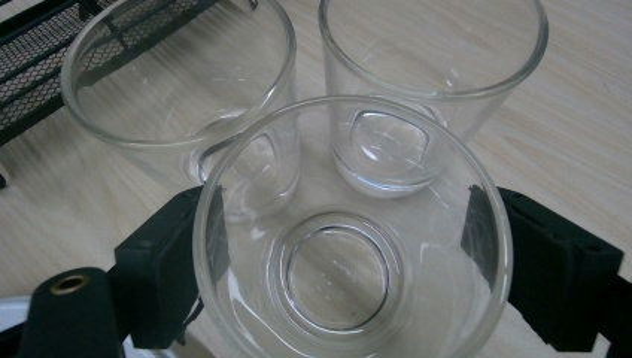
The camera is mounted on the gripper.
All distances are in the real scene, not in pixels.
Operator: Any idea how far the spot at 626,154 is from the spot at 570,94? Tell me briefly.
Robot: Roughly 45 millimetres.
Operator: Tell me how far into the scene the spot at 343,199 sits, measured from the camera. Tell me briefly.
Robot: Roughly 169 millimetres from the viewpoint.
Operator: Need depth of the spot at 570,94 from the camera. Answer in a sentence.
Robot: That's 196 millimetres.
